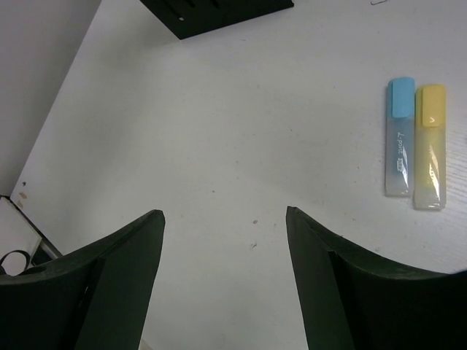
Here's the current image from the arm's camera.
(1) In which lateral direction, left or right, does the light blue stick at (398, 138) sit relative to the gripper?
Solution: Right
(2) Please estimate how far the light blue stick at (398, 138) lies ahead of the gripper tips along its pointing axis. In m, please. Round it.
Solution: 0.12 m
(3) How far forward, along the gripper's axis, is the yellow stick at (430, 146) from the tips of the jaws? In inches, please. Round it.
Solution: 4 in
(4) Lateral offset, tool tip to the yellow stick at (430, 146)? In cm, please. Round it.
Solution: Right by 18 cm
